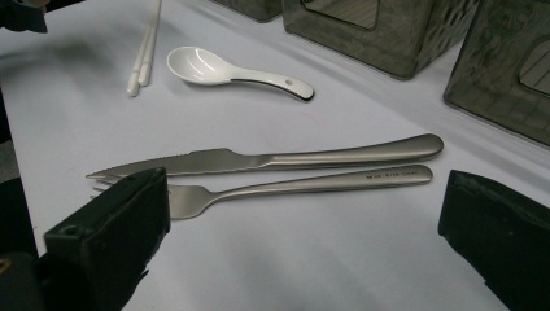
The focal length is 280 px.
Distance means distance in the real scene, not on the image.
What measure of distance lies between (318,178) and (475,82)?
0.118 metres

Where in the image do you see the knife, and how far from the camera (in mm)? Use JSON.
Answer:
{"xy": [273, 157], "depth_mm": 183}

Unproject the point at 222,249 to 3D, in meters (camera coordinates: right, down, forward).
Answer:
(-0.028, 0.050, 0.150)

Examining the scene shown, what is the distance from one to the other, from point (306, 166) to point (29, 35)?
451 mm

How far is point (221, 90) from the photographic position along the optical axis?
245 millimetres

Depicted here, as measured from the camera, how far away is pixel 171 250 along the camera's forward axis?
0.504ft

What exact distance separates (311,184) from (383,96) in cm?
9.7

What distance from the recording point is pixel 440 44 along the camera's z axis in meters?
0.223

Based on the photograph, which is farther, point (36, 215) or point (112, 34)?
point (112, 34)

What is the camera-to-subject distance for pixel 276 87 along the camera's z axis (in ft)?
0.742

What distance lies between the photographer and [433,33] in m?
0.204

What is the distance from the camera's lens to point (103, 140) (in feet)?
0.729

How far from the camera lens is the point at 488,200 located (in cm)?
7.2

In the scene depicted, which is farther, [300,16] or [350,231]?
[300,16]

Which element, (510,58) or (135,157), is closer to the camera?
(510,58)

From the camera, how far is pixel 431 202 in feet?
0.498

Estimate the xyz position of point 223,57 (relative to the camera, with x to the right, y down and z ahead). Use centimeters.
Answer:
(-5.1, -9.8, 28.1)

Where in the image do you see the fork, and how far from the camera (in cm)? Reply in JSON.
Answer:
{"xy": [292, 185], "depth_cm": 16.8}

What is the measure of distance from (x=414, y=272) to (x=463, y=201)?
0.066 meters
